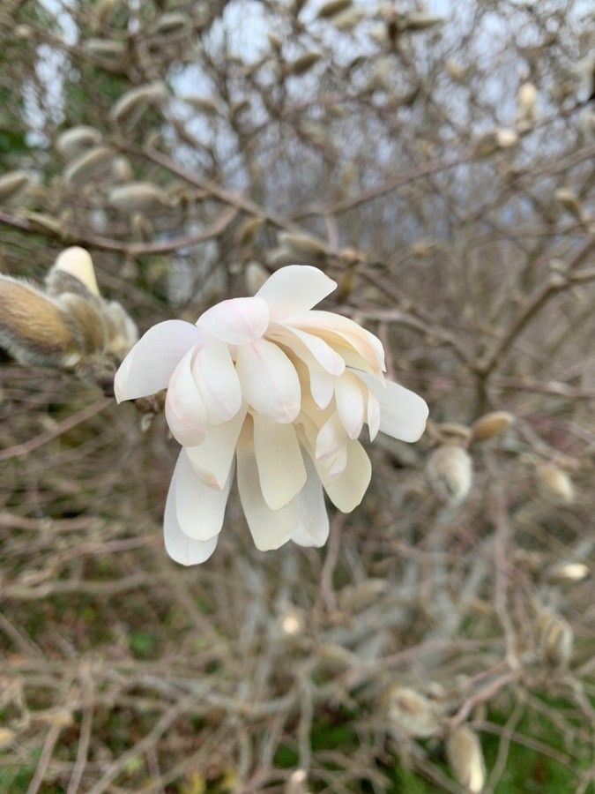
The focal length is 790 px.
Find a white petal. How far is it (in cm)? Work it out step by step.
Position in the image: (256, 505)
Endpoints: (242, 430), (278, 548)
Apparent size = sqrt((278 - 242)**2 + (548 - 430)**2) = 123 px
Real size ~ 3.2 cm
Distance from the camera = focal length * real size / apparent size = 790 * 3.2 / 123 = 20.6 cm
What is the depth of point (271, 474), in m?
0.198
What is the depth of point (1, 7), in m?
0.435
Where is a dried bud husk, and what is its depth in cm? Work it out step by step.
Position in the image: (137, 197)
Endpoints: (107, 198), (168, 197)
Apparent size = sqrt((168 - 107)**2 + (198 - 197)**2) = 61 px
Real size ~ 3.0 cm
Distance from the camera = focal length * real size / apparent size = 790 * 3.0 / 61 = 38.9 cm
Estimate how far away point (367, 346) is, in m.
0.189
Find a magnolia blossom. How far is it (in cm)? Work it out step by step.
Position in the image: (268, 413)
Endpoints: (173, 558), (334, 283)
Apparent size = sqrt((334 - 173)**2 + (558 - 283)**2) = 319 px
Real size ~ 7.7 cm
Distance from the camera = focal length * real size / apparent size = 790 * 7.7 / 319 = 19.1 cm
